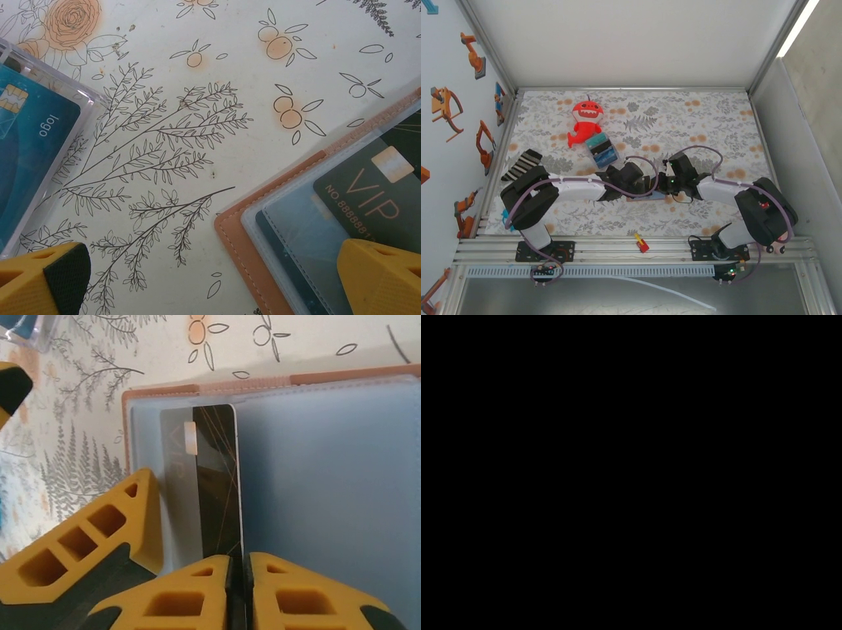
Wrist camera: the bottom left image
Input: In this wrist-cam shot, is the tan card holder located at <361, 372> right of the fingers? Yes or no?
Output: Yes
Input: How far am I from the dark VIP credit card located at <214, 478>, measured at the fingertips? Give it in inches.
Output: The fingertips are 1.1 inches from the dark VIP credit card located at <214, 478>.
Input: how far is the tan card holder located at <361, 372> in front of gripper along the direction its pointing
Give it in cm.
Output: 1.7 centimetres more.
